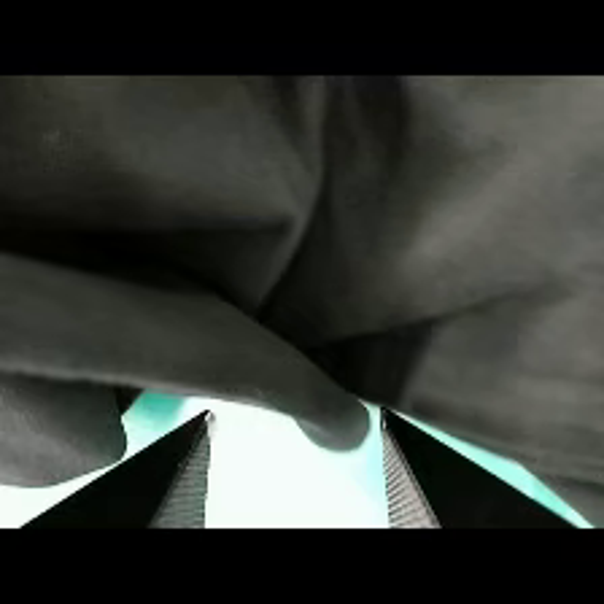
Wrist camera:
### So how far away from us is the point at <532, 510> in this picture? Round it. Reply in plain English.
I'd say 0.11 m.

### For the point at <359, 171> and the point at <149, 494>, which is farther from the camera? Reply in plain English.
The point at <359, 171> is farther.

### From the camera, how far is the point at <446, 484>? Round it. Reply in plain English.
The point at <446, 484> sits about 0.12 m away.

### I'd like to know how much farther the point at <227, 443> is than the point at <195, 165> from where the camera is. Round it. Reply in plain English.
Depth difference is 0.07 m.

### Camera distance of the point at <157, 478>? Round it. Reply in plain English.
About 0.12 m.

